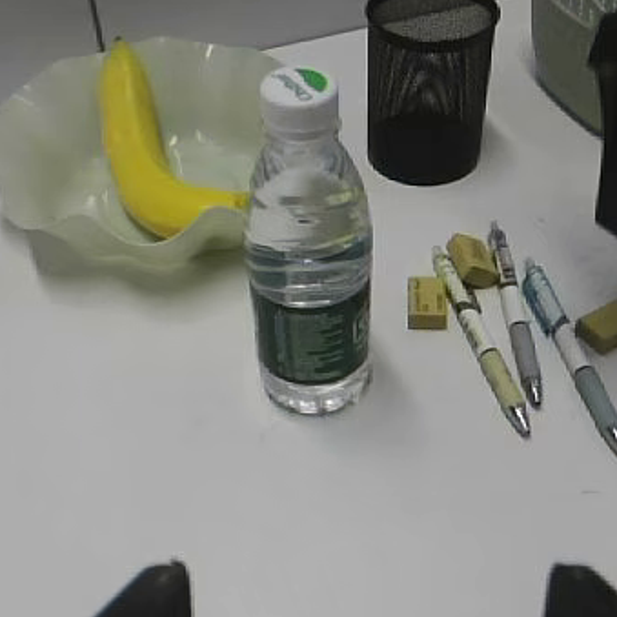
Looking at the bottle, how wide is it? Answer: Approx. 5.4 cm.
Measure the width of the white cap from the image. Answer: Approx. 2.9 cm.
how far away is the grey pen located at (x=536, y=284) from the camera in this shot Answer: Approx. 50.9 cm.
